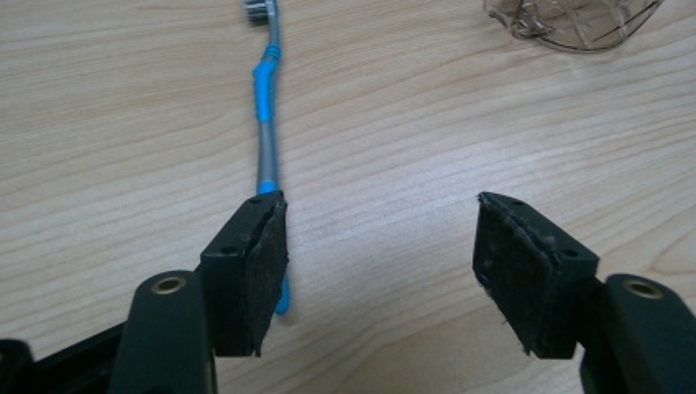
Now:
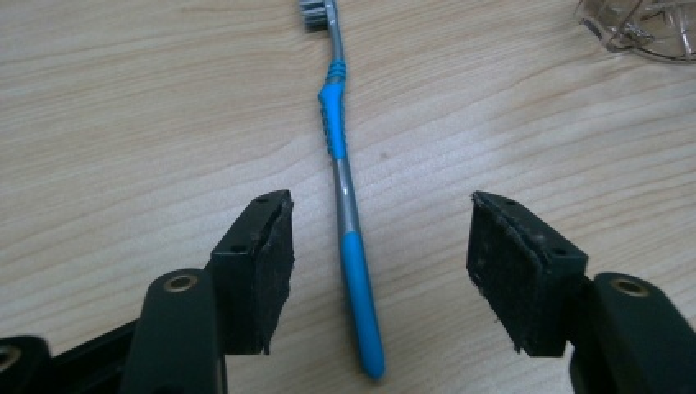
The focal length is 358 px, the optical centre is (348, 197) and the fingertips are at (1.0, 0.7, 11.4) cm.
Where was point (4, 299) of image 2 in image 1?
out of view
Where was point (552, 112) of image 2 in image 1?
[469, 90]
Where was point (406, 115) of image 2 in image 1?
[334, 92]
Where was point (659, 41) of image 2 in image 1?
[559, 31]
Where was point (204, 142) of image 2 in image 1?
[144, 113]
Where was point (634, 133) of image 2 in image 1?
[542, 108]
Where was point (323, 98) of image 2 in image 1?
[255, 73]
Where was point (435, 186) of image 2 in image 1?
[356, 149]
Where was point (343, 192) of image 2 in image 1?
[265, 150]
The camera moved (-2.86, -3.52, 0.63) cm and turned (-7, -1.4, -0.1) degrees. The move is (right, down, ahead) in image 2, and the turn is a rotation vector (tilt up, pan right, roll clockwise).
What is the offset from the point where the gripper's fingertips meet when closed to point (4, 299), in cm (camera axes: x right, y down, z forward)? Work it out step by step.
In image 1: out of view, so can't triangulate
Depth ≈ 13.3 cm
Right of the camera = (x − centre x) × depth ÷ focal length = (4 − 348) × 13.3 ÷ 358 = -12.8 cm
Down from the camera = (y − centre y) × depth ÷ focal length = (299 − 197) × 13.3 ÷ 358 = 3.8 cm
From the fingertips = (right, down, depth) − fingertips = (-12.8, 3.8, 13.3) − (1.0, 0.7, 11.4) = (-13.8, 3.1, 1.9) cm
Between the fingers? no
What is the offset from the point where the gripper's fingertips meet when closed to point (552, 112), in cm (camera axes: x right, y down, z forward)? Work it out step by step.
In image 1: (469, 90)
Lens distortion: small
Without the rotation = (469, 90) rotated by (7, 1.4, 0.1) degrees = (485, 39)
Shift in y = 39 − 112 = -73 px
Pixels from centre = 39 − 197 = -158 px
Depth = (focal length × move down − pixels from centre × move ahead) ÷ shift = (358 × (-3.52) − (-158) × 0.63) ÷ (-73) = (-1260.16 − (-99.54)) ÷ (-73) = -1160.62 ÷ (-73) = 15.9 cm
Right of the camera = (x − centre x) × depth ÷ focal length = (552 − 348) × 15.9 ÷ 358 = 9.1 cm
Down from the camera = (y − centre y) × depth ÷ focal length = (112 − 197) × 15.9 ÷ 358 = -3.8 cm
From the fingertips = (right, down, depth) − fingertips = (9.1, -3.8, 15.9) − (1.0, 0.7, 11.4) = (8.1, -4.5, 4.5) cm
Between the fingers? no
